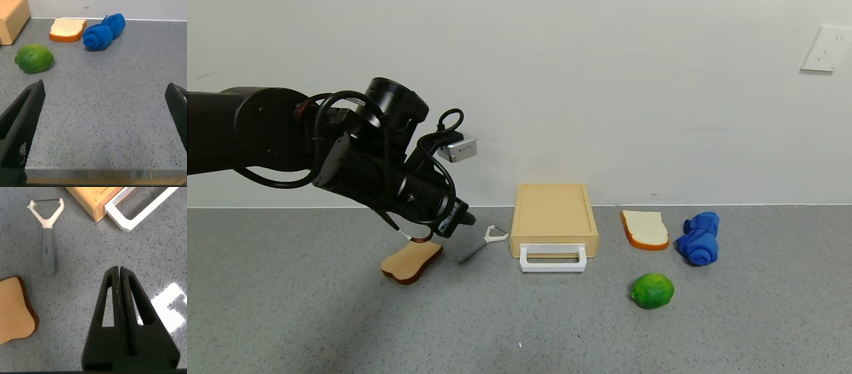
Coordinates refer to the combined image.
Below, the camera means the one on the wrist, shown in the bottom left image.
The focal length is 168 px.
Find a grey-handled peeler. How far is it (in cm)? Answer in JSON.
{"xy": [47, 233], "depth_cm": 30.9}
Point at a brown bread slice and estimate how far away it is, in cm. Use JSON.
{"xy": [6, 317], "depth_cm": 30.9}
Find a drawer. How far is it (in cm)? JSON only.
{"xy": [92, 200], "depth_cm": 24.3}
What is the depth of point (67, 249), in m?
0.33
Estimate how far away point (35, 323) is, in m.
0.31
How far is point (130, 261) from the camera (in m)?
0.32
